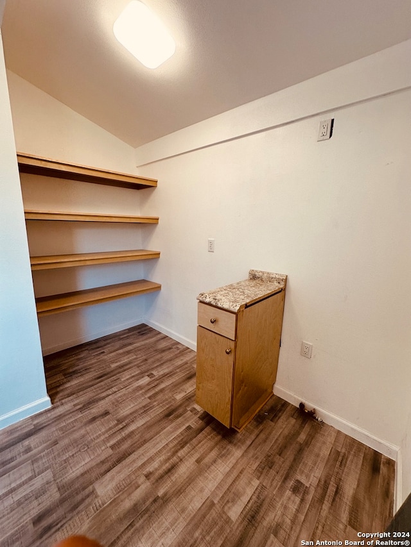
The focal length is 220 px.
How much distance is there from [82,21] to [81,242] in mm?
1663

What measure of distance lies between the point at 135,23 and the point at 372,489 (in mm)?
2728

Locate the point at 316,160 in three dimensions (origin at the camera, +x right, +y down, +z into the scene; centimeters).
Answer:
(68, -69, 136)

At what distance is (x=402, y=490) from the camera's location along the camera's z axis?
105cm

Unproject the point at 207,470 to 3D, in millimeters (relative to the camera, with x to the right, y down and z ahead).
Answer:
(9, 1064, 1200)

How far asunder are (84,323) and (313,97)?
2794 mm

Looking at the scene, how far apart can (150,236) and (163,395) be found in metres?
1.75

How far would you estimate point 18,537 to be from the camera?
94 cm

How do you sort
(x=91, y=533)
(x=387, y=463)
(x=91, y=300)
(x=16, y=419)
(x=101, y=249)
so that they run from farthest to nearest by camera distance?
(x=101, y=249)
(x=91, y=300)
(x=16, y=419)
(x=387, y=463)
(x=91, y=533)

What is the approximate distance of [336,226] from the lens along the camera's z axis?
1.33m

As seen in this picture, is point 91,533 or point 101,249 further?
point 101,249

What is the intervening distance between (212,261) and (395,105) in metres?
1.48

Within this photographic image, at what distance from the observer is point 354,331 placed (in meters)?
1.35

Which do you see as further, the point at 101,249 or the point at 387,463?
the point at 101,249

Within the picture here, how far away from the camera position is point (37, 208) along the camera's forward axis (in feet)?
6.72

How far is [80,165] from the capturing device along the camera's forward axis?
185cm

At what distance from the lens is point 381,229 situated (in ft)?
3.92

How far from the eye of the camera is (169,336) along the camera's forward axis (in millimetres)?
2648

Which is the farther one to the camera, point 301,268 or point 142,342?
point 142,342

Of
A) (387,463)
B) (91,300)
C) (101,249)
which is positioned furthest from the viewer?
(101,249)

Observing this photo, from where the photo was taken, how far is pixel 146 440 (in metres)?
1.37

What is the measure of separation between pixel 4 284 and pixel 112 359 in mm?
1193

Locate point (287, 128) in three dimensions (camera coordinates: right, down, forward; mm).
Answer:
(535, -949, 1454)
